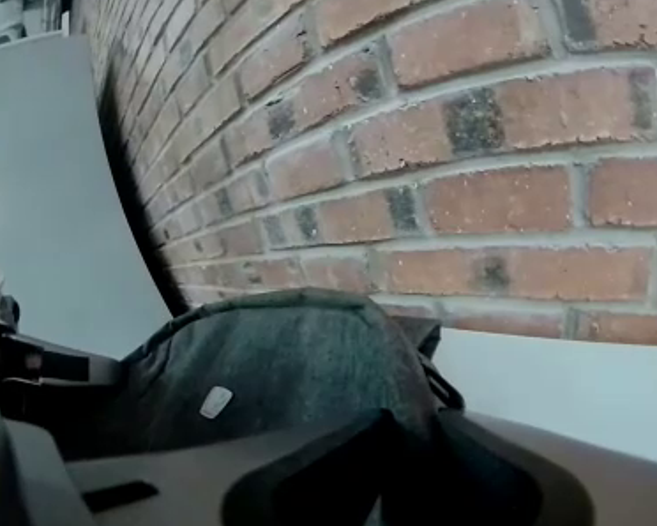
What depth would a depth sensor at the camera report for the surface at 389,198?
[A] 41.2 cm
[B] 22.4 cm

[B] 22.4 cm

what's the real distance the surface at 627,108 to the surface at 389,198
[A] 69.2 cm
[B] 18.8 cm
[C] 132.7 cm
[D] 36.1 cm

[B] 18.8 cm

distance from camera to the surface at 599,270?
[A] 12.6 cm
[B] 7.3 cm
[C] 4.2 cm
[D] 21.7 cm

[A] 12.6 cm

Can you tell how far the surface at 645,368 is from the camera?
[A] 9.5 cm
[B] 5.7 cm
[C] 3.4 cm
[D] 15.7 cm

[A] 9.5 cm

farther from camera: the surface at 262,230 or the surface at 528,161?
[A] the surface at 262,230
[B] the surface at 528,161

[A] the surface at 262,230

